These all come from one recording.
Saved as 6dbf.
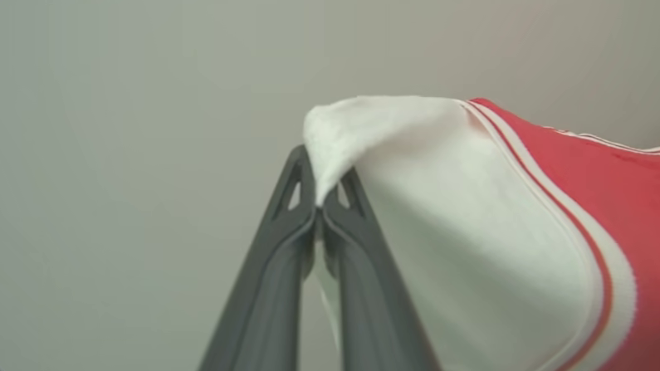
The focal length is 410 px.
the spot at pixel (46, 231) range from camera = 32.7 centimeters
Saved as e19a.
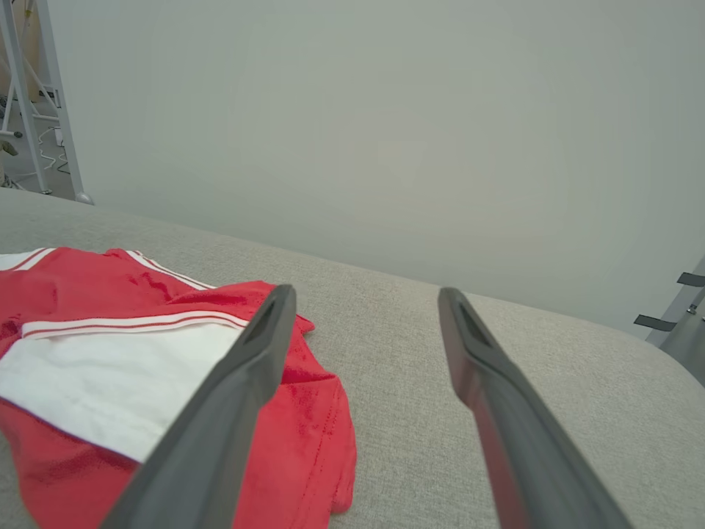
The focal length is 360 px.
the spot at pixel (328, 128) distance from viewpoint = 58.9 centimeters
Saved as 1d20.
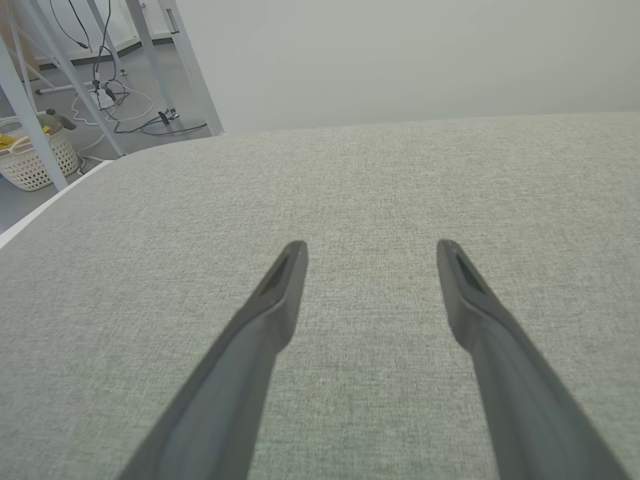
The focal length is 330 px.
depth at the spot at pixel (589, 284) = 14.3 centimeters
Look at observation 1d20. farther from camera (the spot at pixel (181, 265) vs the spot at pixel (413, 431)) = the spot at pixel (181, 265)
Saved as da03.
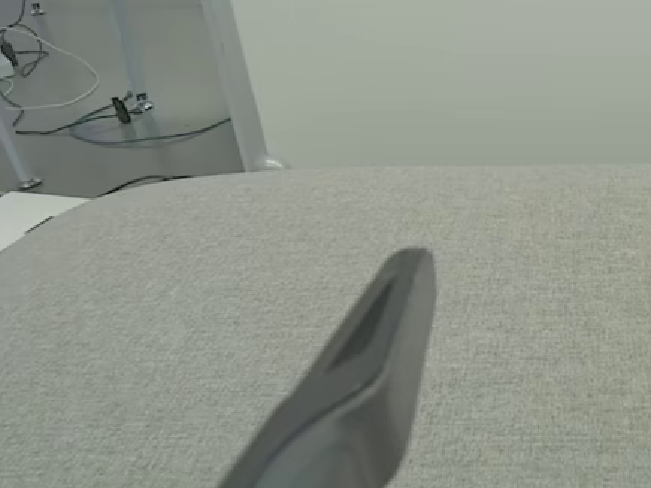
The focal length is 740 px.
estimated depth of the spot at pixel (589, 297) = 30.7 centimeters
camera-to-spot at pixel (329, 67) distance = 71.5 centimeters
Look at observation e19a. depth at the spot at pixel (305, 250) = 70.4 centimeters
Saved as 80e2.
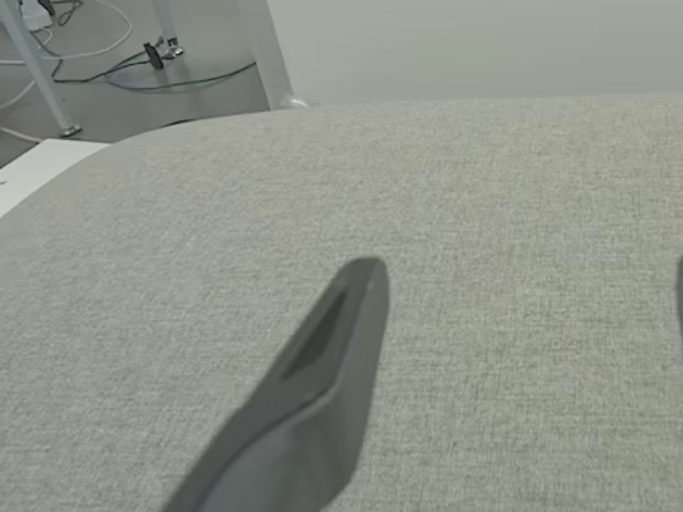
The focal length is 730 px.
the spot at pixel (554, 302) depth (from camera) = 24.7 centimeters
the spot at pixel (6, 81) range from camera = 164.6 centimeters
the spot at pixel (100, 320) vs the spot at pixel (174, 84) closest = the spot at pixel (100, 320)
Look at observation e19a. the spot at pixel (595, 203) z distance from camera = 54.3 centimeters
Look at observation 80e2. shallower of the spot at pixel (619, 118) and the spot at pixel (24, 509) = the spot at pixel (24, 509)
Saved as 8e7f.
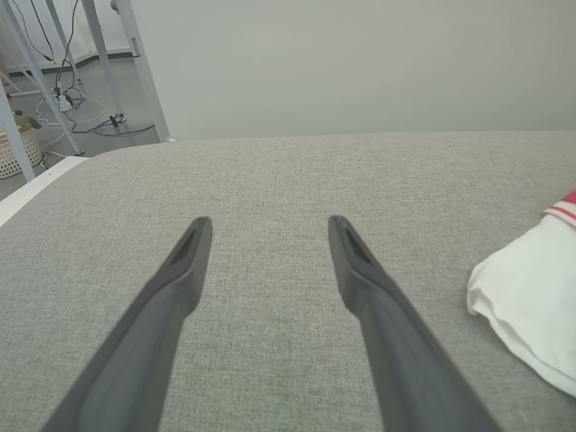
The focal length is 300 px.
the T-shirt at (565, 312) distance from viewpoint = 17.5 centimeters
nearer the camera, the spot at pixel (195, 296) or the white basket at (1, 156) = the spot at pixel (195, 296)
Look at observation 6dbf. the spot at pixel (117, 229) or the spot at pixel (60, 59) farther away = the spot at pixel (117, 229)
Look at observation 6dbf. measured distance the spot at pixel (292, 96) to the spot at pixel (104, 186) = 17.0 centimeters
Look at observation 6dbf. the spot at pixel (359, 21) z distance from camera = 29.5 centimeters
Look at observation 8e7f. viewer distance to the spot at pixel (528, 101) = 55.4 centimeters
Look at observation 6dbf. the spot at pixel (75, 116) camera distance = 29.7 centimeters
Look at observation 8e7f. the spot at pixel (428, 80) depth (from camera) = 54.0 centimeters
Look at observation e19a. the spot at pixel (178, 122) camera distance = 64.9 centimeters
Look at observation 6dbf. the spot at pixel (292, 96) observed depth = 31.0 centimeters
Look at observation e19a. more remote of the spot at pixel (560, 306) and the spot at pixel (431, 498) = the spot at pixel (560, 306)
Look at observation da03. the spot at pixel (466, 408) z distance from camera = 27.1 centimeters
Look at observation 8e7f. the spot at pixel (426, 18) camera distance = 47.6 centimeters
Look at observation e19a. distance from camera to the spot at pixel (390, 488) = 21.3 centimeters
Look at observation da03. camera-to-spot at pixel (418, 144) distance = 72.7 centimeters
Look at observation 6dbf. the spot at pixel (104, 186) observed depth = 31.9 centimeters
